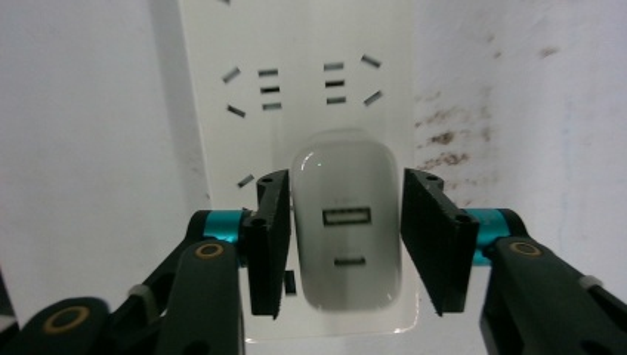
Point [111, 259] has a depth from the camera of seventeen centimetres.
The estimated depth of point [45, 160] from the camera is sixteen centimetres.
Between point [76, 258] and point [281, 179], the one that lies farther from the camera is point [76, 258].
Judging by eye, point [86, 34] is fourteen centimetres from the camera.
As the crow flies, point [86, 34] to point [45, 160] is seven centimetres.
